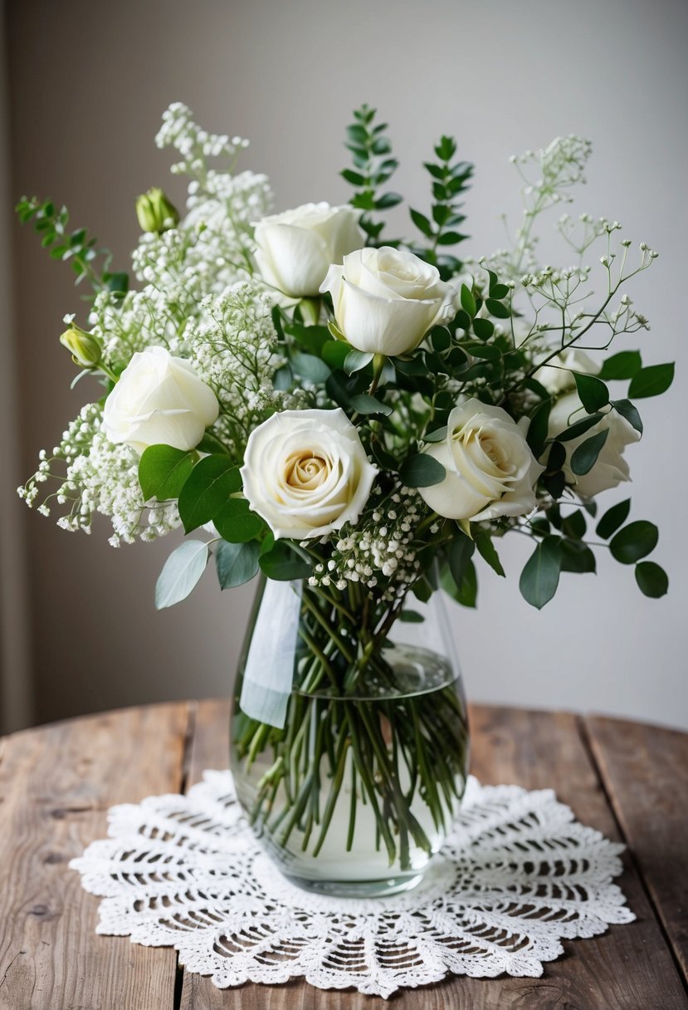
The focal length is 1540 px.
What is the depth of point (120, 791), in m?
1.154
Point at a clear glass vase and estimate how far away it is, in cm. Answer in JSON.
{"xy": [349, 737], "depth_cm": 96.9}
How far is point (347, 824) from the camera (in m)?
0.971
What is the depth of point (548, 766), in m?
1.210
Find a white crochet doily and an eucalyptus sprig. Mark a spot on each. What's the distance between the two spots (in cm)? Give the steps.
White crochet doily: pixel (352, 941), depth ~ 95.9 cm
Eucalyptus sprig: pixel (370, 171), depth ~ 105.7 cm
Offset in the image plane ~ 50.2 cm
Depth offset = 105.7 - 95.9 = 9.8 cm
Total distance = sqrt(offset in the image plane**2 + depth offset**2) = sqrt(50.2**2 + 9.8**2) = 51.1 cm
